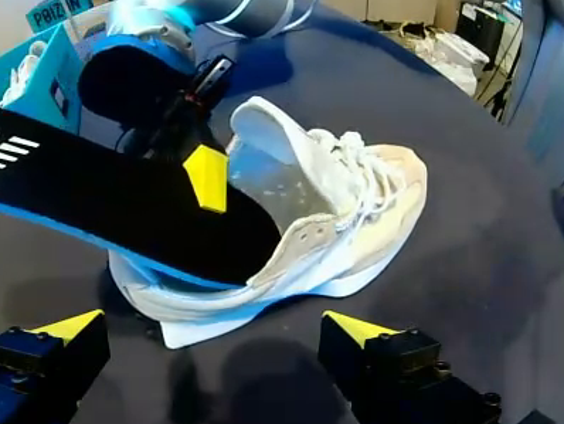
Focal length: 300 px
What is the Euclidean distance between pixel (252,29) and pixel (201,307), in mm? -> 348mm
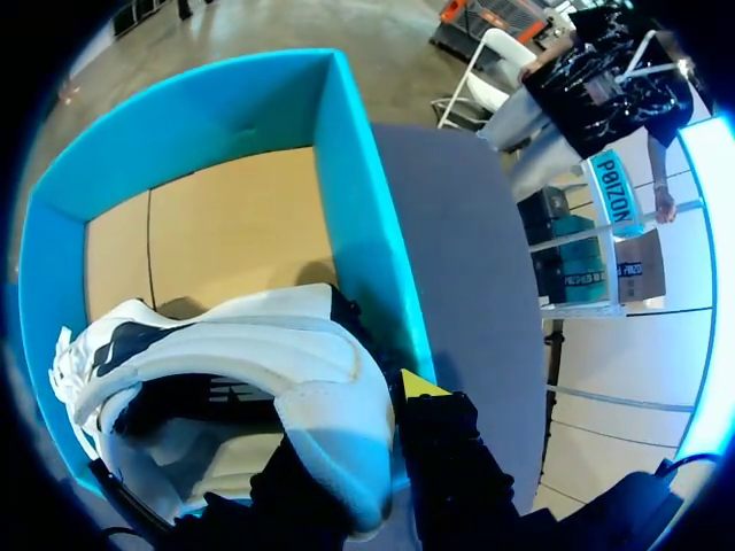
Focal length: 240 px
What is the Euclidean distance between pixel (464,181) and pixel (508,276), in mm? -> 154mm
